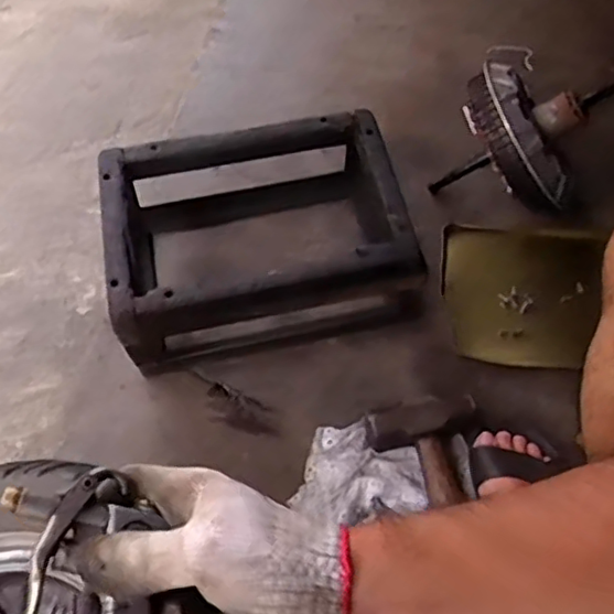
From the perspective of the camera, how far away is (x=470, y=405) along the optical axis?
75.8 centimetres

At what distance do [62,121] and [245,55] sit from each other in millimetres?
350

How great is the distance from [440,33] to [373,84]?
0.231 metres

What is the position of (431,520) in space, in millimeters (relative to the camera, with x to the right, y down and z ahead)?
(61, 105, 320)

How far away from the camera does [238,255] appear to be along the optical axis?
93.9 centimetres

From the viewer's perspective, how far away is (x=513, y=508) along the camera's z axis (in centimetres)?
32.5

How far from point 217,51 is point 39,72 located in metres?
0.367

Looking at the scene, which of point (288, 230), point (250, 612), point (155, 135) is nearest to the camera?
point (250, 612)

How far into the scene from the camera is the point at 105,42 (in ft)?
4.123

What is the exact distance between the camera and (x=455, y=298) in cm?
90.7

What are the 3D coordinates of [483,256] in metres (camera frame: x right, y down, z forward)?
(0.257, -0.074, 0.942)

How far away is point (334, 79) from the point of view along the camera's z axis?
44.34 inches

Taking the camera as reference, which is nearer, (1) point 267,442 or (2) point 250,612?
(2) point 250,612

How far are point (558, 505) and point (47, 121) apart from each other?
1122 mm

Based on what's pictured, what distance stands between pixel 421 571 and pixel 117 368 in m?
0.623

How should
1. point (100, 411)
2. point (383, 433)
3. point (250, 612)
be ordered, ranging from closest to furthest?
1. point (250, 612)
2. point (383, 433)
3. point (100, 411)

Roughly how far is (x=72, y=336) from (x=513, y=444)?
1.928 ft

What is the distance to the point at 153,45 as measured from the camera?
122.0 cm

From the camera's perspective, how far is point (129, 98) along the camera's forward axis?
1.153m

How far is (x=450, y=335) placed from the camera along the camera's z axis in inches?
33.80

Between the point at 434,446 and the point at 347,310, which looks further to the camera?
the point at 347,310

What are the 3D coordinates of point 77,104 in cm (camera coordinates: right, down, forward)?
(-41.7, -36.9, 117.8)

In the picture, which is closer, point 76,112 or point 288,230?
point 288,230
